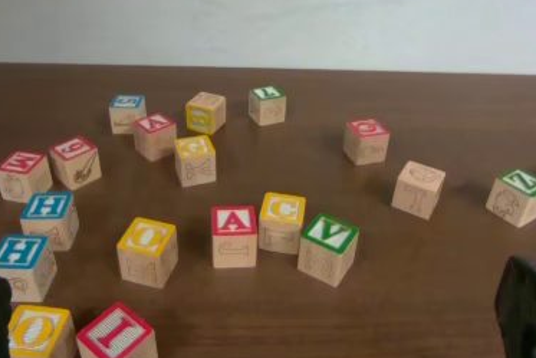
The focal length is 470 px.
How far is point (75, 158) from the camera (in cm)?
38.5
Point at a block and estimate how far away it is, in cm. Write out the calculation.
Location: (147, 245)
Opposite edges: (117, 244), (177, 259)
Size in the image = sqrt((177 - 117)^2 + (259 - 244)^2) = 62 px
Physical size ≈ 4.2 cm
Distance = focal length * physical size / size in the image = 470 * 4.2 / 62 = 31.8 cm
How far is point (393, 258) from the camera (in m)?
0.334
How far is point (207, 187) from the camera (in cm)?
40.3
